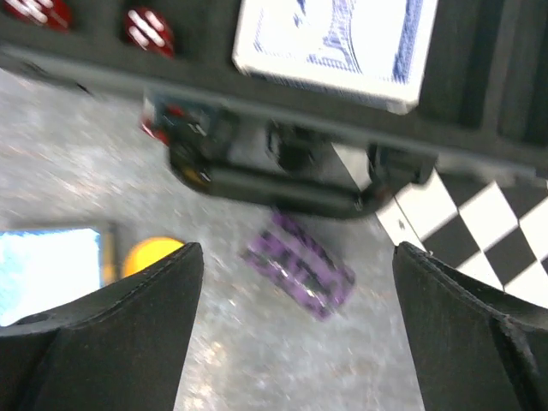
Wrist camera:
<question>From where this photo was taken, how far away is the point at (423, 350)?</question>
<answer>Estimated at 0.109 m.</answer>
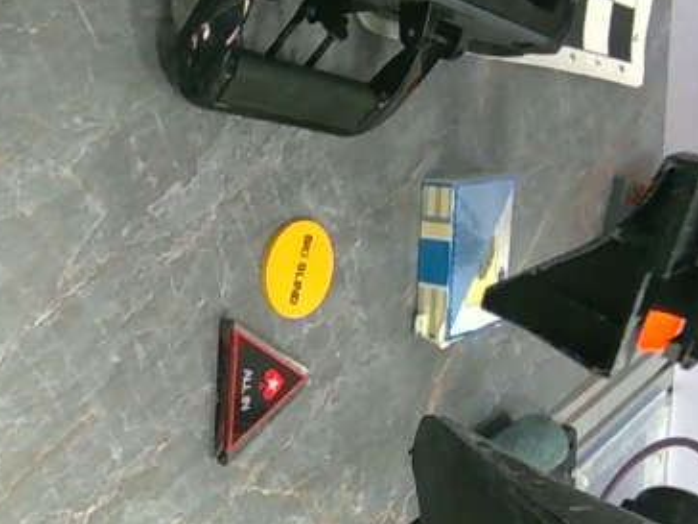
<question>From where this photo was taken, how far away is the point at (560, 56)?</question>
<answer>Estimated at 0.581 m.</answer>
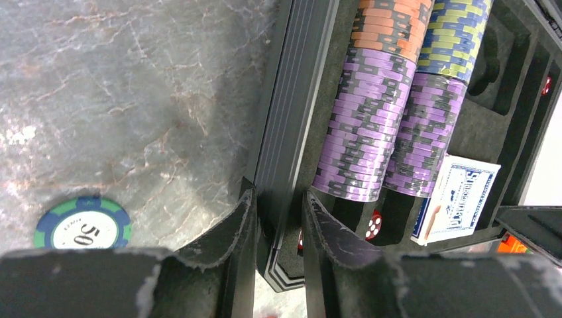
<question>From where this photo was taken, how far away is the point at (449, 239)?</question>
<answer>Estimated at 0.241 m.</answer>
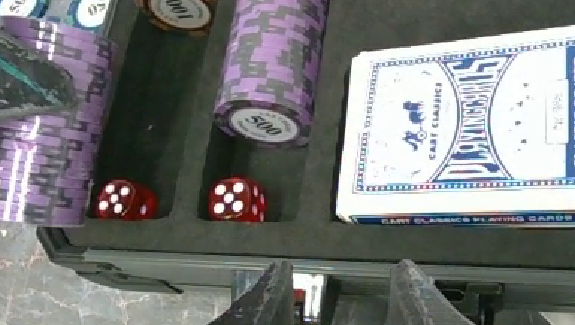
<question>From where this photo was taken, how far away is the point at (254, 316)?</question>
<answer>Estimated at 0.105 m.</answer>
